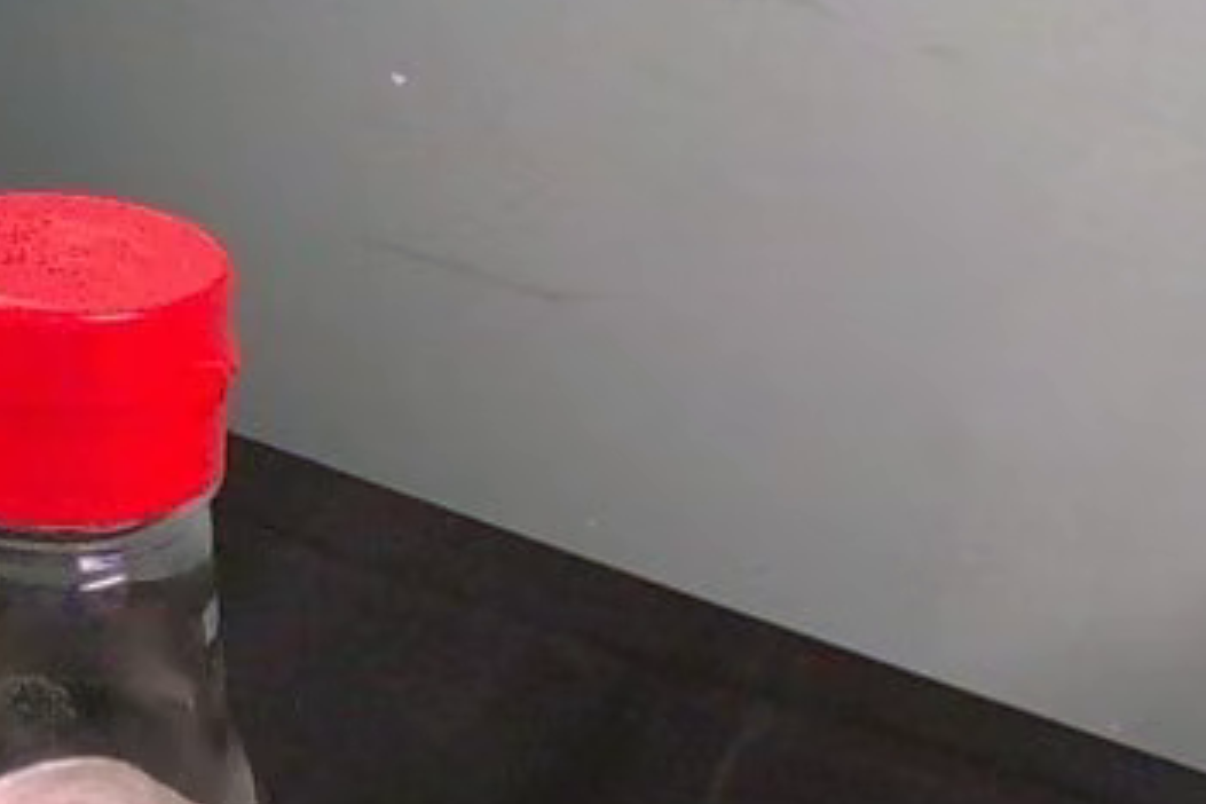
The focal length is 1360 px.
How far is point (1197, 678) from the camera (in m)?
0.719
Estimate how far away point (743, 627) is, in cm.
39.5
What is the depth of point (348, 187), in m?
0.711
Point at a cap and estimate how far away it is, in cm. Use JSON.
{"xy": [56, 324], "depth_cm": 12.0}
